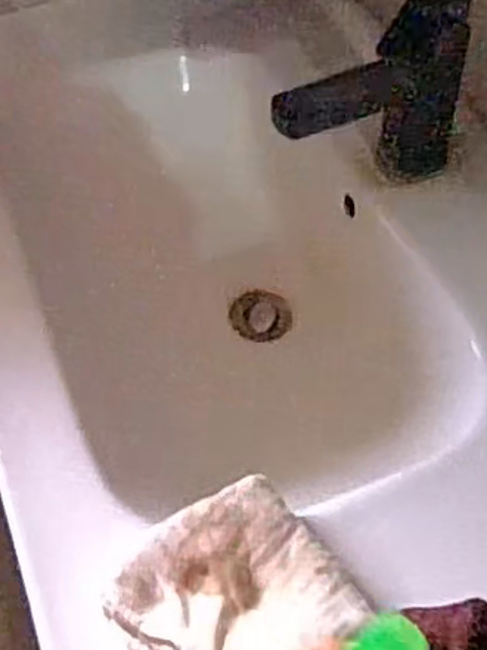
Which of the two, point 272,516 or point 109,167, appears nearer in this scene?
point 272,516

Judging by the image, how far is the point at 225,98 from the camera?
891mm

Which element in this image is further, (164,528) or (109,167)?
(109,167)

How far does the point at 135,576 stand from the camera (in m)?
0.498

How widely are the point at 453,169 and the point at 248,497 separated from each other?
0.359m

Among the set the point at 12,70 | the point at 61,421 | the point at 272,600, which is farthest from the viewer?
the point at 12,70

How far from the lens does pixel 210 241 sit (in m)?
0.897

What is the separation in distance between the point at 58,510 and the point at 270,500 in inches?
5.49

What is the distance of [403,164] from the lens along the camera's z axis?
0.718 m

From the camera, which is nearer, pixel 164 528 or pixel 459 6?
pixel 164 528

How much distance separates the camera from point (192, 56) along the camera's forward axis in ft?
2.923

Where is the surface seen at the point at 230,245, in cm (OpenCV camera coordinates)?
(-1.3, -8.4, 89.1)

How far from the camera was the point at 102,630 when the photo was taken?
51.2cm

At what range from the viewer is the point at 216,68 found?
892 millimetres

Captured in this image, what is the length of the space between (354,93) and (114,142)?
0.363 m

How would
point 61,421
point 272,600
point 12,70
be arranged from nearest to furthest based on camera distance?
1. point 272,600
2. point 61,421
3. point 12,70

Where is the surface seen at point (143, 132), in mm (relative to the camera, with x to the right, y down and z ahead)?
(-109, -212, 906)

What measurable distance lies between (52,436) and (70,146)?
427mm

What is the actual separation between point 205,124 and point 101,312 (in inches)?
9.47

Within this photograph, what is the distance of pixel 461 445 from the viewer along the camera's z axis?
581 mm

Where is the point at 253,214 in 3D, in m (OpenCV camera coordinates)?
(0.010, -0.116, 0.886)

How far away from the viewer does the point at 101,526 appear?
0.554 meters

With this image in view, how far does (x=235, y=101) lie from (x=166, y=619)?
22.48 inches
